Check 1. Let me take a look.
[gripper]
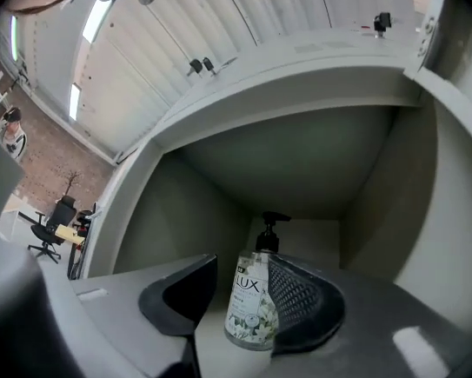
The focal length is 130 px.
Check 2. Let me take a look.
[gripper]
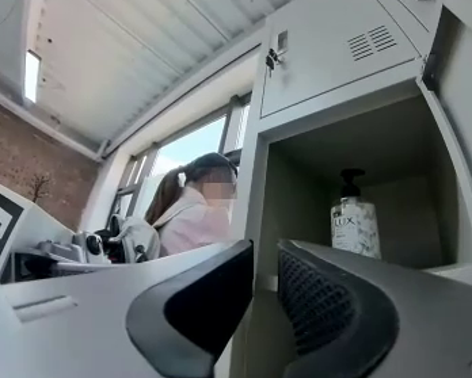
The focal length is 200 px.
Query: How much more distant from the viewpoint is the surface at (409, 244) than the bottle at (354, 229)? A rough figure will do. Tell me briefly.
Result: 137 mm.
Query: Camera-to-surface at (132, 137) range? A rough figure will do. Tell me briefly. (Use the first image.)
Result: Its depth is about 2220 mm.
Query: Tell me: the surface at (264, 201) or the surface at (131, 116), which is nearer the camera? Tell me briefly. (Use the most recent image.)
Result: The surface at (264, 201) is closer.
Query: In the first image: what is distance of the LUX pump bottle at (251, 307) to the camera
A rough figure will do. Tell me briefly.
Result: Roughly 109 mm.
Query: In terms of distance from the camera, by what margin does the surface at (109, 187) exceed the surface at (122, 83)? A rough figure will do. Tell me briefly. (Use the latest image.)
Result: The gap is 1259 mm.
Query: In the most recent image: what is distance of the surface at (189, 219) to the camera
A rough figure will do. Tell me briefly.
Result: 593 mm, roughly.
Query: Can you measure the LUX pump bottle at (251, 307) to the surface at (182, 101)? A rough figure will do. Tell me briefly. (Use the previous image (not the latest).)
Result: They're about 281 mm apart.
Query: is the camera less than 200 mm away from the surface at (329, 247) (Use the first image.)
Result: Nope.
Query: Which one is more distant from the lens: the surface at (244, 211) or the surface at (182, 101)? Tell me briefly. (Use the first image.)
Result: Farther: the surface at (244, 211)
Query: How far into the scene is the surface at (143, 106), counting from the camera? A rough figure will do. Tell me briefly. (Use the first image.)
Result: 1516 mm, roughly.
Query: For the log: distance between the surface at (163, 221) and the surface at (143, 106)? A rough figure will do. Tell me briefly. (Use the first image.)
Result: Just about 2228 mm.
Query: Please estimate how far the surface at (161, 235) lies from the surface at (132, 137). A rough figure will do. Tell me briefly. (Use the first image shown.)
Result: Looks like 3103 mm.
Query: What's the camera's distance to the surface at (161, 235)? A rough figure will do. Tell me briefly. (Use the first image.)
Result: About 157 mm from the camera.
